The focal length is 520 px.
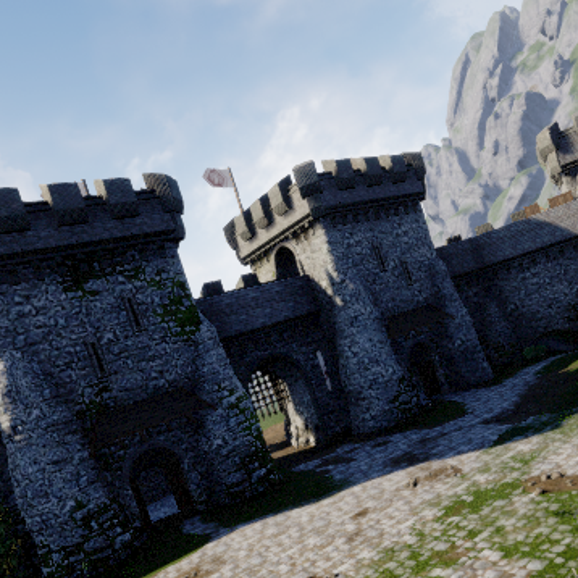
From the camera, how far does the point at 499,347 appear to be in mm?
41233

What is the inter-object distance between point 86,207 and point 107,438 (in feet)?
35.8

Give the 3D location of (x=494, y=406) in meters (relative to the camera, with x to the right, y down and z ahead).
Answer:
(11.38, 6.52, 27.65)

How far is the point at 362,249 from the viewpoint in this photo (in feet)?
115

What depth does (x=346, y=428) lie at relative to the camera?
114 ft

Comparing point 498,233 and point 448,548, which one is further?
point 498,233

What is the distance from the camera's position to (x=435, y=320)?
3587cm

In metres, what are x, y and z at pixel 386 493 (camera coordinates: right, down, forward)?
(3.66, 7.66, 18.30)

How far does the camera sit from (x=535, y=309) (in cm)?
4165

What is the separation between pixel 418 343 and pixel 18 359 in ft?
81.3

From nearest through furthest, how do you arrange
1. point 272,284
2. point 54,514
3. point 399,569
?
1. point 399,569
2. point 54,514
3. point 272,284

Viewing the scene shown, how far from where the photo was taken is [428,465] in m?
20.0

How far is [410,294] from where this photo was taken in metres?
36.6

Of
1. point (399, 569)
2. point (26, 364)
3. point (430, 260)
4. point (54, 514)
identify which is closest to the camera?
point (399, 569)

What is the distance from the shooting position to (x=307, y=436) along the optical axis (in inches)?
1387

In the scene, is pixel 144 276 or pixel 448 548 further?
pixel 144 276

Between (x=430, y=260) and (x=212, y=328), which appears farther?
(x=430, y=260)

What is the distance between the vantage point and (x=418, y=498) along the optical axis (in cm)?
1680

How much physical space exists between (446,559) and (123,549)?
609 inches

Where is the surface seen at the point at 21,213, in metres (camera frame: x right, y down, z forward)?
(-11.57, -3.07, 23.48)

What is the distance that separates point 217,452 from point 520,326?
2860cm

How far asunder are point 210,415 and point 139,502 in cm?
543

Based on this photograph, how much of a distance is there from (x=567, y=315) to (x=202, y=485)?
3165 centimetres
